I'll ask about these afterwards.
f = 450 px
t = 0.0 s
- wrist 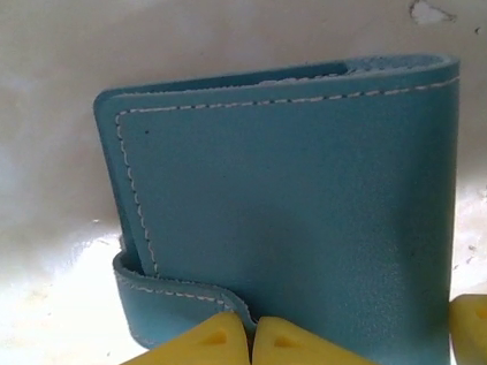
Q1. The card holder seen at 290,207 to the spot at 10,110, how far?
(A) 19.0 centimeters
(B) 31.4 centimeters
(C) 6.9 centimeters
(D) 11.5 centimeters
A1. C

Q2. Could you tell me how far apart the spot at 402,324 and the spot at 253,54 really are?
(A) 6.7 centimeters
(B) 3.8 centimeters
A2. A

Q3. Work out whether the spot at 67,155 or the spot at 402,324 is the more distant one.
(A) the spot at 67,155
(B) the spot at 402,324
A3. A

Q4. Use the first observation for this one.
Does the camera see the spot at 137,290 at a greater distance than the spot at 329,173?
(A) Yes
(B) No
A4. A

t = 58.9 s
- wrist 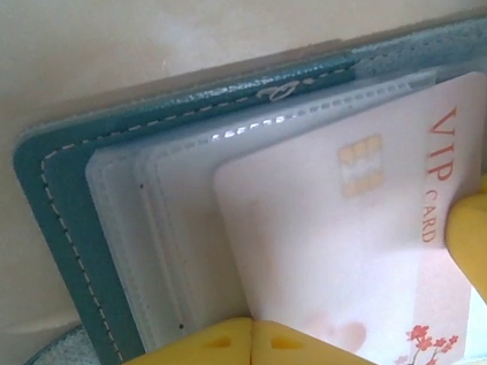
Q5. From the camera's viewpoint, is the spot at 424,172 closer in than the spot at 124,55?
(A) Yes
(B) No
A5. B

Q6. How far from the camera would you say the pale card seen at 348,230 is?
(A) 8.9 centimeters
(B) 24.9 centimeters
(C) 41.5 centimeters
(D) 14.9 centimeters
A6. A

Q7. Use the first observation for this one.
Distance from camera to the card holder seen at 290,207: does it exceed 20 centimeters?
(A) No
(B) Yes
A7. A

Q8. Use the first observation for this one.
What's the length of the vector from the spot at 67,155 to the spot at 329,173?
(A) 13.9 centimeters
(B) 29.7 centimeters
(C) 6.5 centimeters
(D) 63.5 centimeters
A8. C

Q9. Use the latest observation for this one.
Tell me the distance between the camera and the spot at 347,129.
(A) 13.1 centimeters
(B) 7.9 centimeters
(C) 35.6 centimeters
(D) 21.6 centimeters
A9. B

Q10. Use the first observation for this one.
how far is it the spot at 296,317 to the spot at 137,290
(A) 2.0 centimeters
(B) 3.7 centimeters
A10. B

